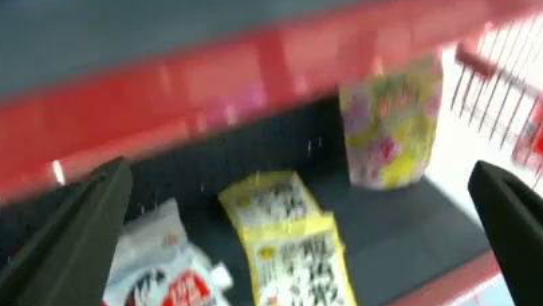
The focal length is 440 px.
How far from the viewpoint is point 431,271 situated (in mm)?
597

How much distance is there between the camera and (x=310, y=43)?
0.250 m

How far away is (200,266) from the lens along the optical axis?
1.861ft

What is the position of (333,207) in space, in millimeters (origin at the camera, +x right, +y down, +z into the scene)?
(98, 87, 695)

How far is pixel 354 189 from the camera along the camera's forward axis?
0.721 metres

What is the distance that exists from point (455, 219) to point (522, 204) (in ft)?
1.995

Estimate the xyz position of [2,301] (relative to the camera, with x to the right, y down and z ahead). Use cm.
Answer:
(-4.9, 2.7, 7.8)

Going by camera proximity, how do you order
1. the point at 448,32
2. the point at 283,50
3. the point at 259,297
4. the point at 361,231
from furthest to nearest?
the point at 361,231 → the point at 259,297 → the point at 448,32 → the point at 283,50

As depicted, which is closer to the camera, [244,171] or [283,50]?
[283,50]

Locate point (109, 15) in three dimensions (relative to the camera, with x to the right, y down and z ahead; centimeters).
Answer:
(-9.3, -7.8, 25.9)

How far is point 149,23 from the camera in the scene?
0.797 feet

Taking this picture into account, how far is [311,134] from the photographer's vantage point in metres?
0.749

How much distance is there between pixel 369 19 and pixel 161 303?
0.424 metres

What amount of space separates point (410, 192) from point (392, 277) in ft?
0.566

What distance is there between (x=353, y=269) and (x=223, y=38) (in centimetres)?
45.4

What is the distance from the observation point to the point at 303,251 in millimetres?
604

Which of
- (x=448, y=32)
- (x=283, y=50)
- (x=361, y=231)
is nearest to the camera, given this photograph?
(x=283, y=50)

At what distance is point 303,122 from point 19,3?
48.7cm

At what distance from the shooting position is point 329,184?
0.732 meters

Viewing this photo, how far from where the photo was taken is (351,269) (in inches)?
23.80

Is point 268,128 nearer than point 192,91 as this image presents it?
No

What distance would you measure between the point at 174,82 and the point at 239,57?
3.6 cm

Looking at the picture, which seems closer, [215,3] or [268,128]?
[215,3]
